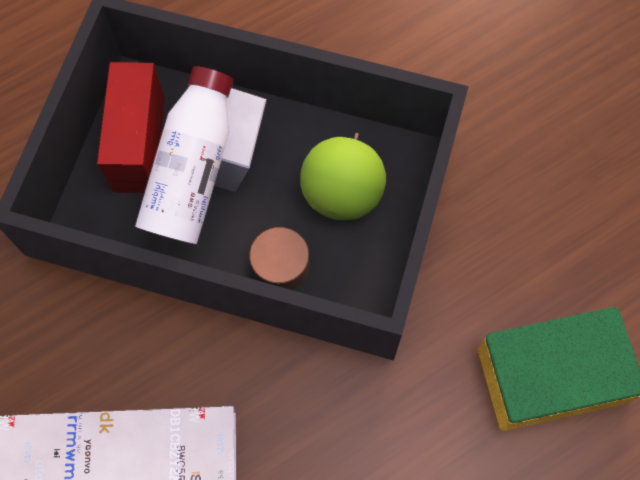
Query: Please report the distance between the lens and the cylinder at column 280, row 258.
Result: It's roughly 67.2 cm from the lens.
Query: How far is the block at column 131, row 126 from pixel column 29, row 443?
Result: Best guess: 24.3 cm.
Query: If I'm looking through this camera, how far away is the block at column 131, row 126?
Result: I'd say 67.9 cm.
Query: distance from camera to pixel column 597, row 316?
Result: 64.1 cm from the camera.
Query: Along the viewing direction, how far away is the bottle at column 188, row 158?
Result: The camera is 61.1 cm from the bottle at column 188, row 158.
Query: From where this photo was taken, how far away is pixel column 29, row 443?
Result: It's roughly 63.3 cm from the lens.
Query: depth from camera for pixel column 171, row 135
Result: It's about 61.5 cm away.
